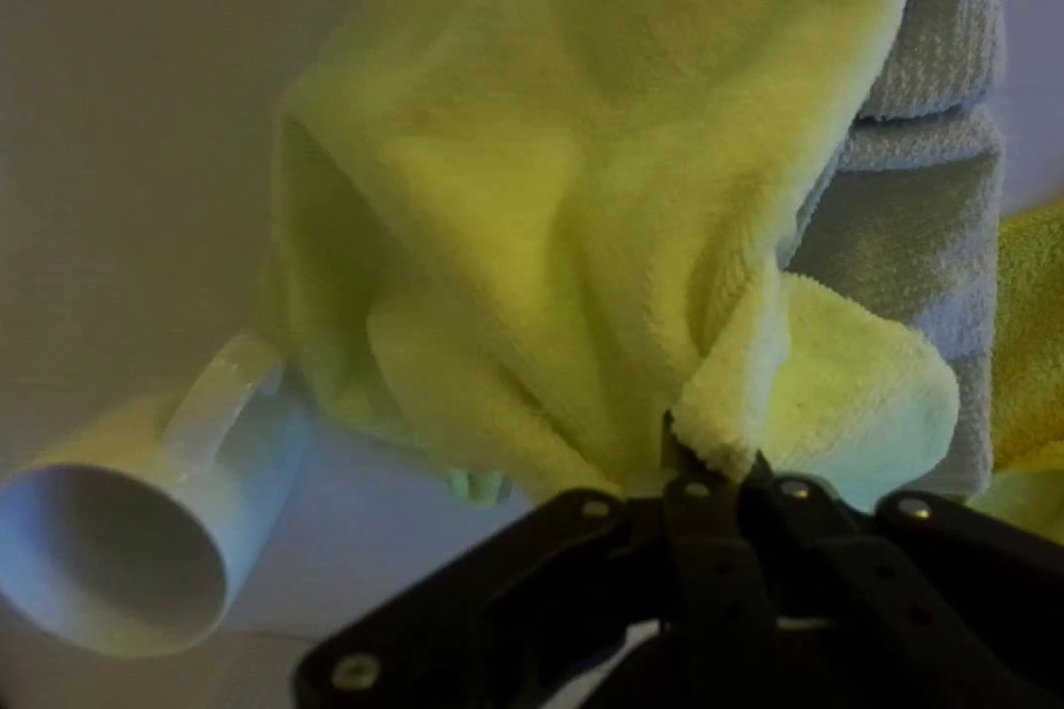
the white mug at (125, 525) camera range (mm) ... 290
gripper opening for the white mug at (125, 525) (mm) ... 80
